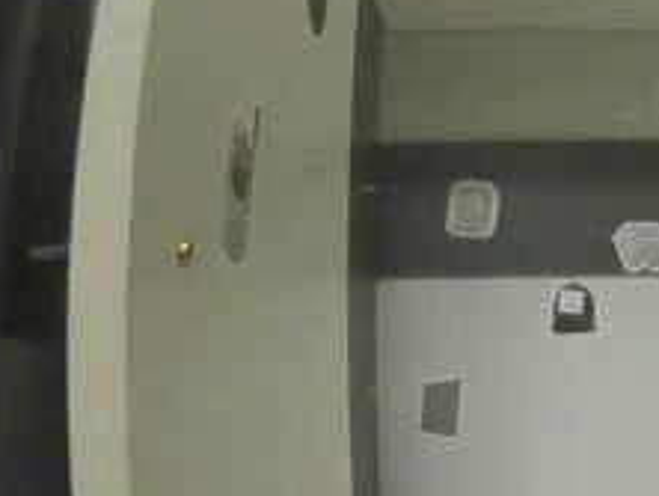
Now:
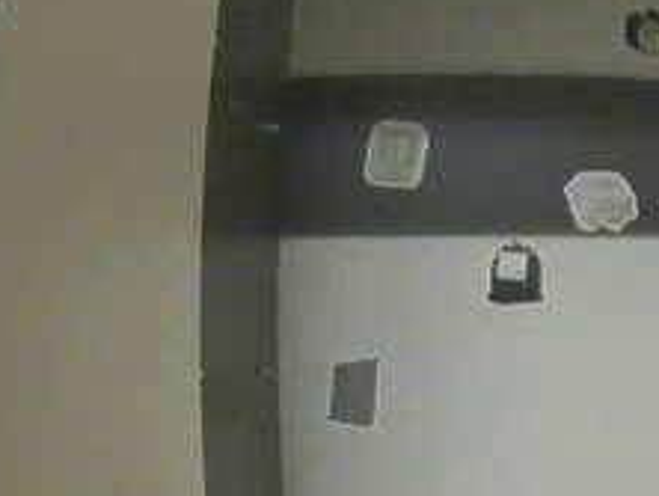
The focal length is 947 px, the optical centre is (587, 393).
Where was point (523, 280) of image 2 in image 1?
[580, 314]
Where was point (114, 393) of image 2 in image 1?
[309, 399]
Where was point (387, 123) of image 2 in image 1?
[464, 183]
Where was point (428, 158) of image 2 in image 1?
[499, 212]
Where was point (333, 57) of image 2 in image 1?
[416, 126]
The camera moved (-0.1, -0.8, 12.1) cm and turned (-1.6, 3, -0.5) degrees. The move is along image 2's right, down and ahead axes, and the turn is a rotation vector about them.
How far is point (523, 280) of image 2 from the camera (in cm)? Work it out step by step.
Same point in image 1: (580, 314)
Lens distortion: too large to triangulate
Estimated depth ≈ 58.0 cm
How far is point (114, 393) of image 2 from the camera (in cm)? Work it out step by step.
Same point in image 1: (309, 399)
Lens distortion: too large to triangulate
Estimated depth ≈ 22.6 cm
